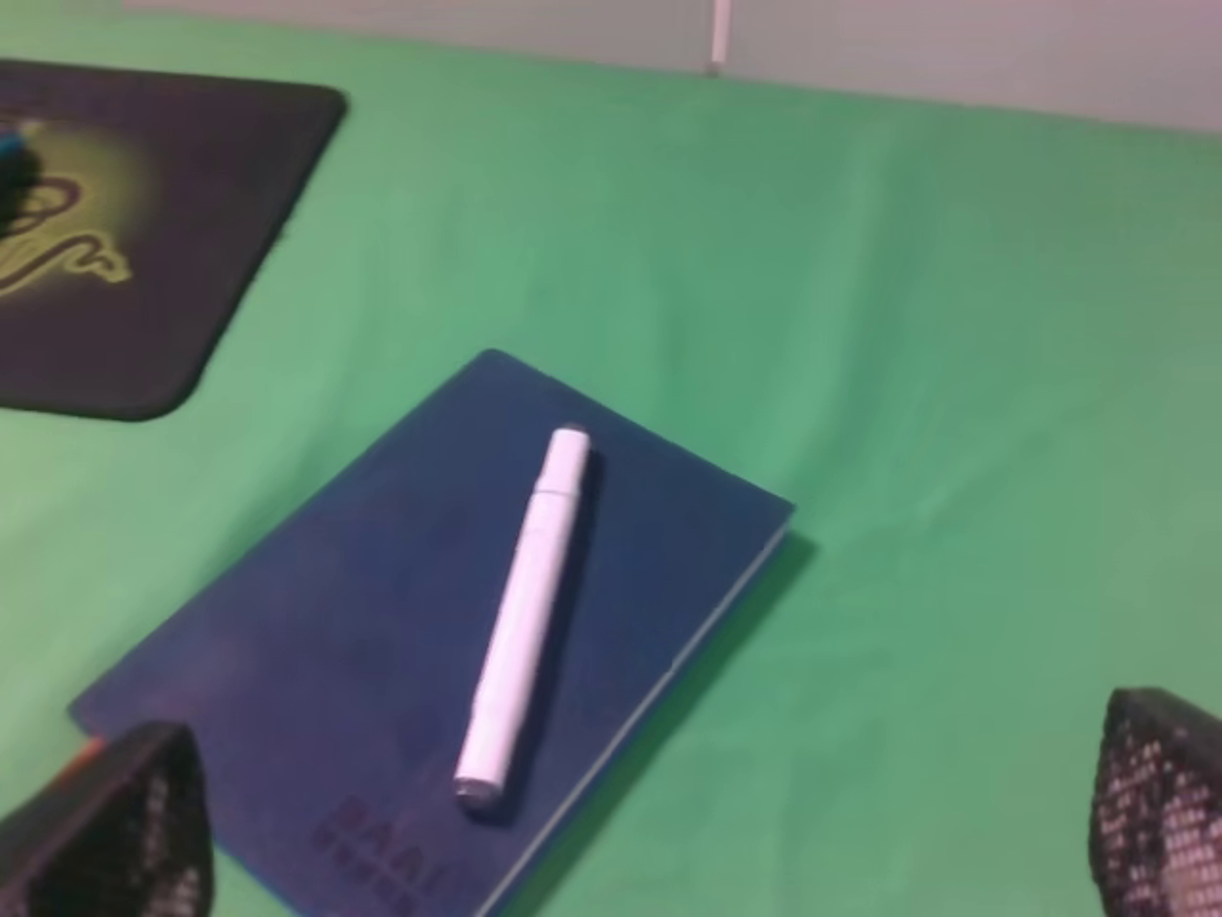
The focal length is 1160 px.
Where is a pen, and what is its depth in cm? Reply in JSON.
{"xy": [520, 631], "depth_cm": 39.1}
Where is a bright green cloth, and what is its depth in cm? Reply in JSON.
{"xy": [930, 319], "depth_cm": 53.5}
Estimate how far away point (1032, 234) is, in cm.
57.4
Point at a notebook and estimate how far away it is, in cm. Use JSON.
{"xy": [319, 669], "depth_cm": 39.7}
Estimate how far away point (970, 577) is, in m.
0.443
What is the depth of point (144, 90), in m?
0.649
